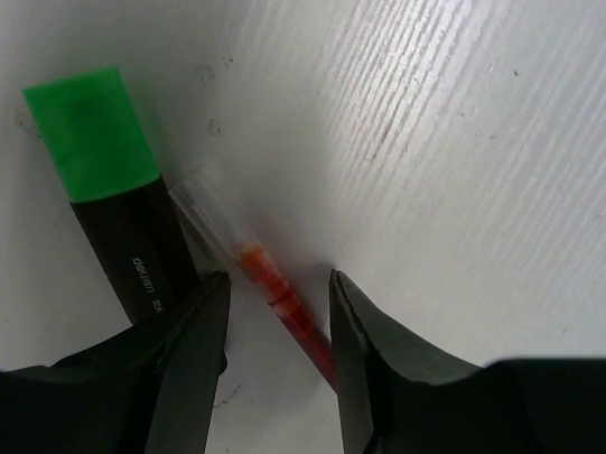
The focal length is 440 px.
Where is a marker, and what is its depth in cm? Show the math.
Pixel: (85, 118)
Endpoints: (72, 209), (158, 172)
Size in the image = sqrt((158 - 72)**2 + (209 - 172)**2) = 94 px
Real size ~ 2.6 cm
Depth = focal length * real size / size in the image = 440 * 2.6 / 94 = 12.2 cm
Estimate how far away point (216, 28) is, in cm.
12.0
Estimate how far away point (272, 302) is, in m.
0.146
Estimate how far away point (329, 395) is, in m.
0.171
